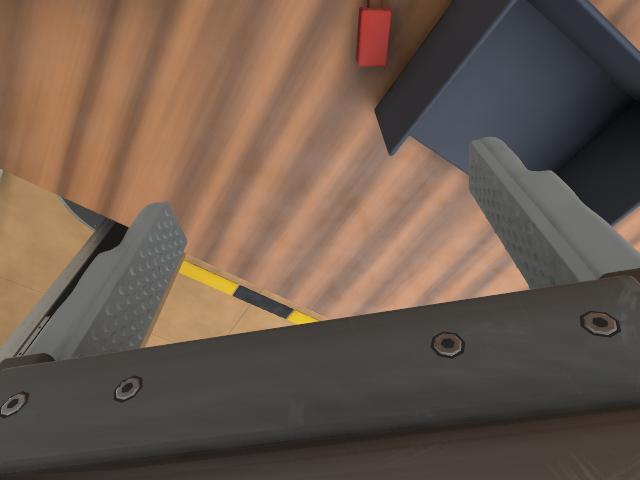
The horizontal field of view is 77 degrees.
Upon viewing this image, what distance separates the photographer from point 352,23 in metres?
0.314

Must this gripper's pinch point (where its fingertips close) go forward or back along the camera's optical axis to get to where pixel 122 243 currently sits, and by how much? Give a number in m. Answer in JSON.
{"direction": "back", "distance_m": 0.020}

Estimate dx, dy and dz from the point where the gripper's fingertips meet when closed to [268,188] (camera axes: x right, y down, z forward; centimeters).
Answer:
(-5.0, -3.4, 24.6)

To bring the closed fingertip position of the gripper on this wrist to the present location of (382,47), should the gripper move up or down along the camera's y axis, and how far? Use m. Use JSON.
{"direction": "up", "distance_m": 0.127}

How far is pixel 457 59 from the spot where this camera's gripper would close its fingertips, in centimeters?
15.5

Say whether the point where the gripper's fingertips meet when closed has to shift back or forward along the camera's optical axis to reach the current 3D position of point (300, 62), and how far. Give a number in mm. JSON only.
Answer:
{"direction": "forward", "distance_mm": 179}

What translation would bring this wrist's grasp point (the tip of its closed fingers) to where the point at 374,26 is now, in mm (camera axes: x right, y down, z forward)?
(41, -138, 142)

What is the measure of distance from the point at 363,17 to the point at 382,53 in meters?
0.029

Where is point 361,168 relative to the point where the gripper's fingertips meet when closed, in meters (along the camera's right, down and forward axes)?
(0.041, -0.051, 0.234)

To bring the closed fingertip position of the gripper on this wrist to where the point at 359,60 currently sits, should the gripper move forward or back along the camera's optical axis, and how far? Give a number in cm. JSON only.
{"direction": "forward", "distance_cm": 15.5}

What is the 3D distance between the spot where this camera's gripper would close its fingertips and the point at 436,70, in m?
0.166

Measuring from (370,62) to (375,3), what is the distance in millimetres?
40

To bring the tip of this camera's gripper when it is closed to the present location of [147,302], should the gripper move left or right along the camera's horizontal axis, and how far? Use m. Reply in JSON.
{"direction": "left", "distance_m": 0.053}

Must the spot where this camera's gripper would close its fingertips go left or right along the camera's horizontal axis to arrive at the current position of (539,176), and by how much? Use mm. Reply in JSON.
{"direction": "right", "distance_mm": 61}

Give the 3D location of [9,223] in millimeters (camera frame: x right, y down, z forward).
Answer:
(-1126, -60, 1465)

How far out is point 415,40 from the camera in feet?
1.052

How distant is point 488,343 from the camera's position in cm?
5.7

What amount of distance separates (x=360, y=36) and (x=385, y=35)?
18mm

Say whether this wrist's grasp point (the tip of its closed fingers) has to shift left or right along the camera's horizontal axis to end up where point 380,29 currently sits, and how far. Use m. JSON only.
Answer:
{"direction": "right", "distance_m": 0.045}

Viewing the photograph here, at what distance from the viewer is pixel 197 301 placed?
5.546 feet
